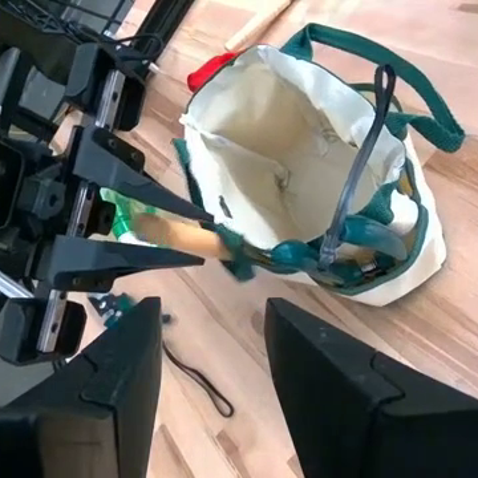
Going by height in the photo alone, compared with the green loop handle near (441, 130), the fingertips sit lower.
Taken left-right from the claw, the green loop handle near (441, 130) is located 13.2 centimeters to the right.
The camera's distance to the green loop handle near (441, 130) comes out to 23.3 centimeters.
